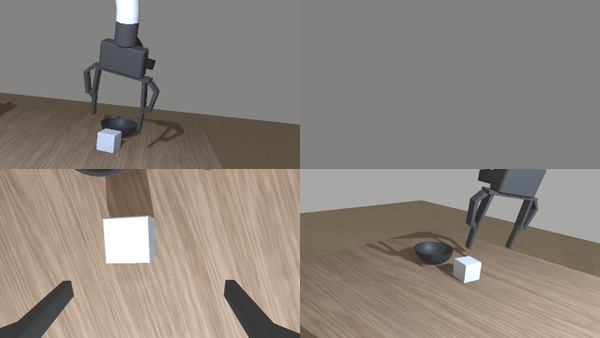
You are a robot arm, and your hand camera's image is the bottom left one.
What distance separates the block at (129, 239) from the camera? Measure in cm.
17 cm, roughly.
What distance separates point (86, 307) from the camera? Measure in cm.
24 cm, roughly.
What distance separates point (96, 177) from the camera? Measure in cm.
21 cm, roughly.
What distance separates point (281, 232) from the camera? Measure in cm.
19 cm, roughly.
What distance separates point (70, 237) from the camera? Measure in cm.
23 cm, roughly.
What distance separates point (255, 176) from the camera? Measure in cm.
18 cm, roughly.
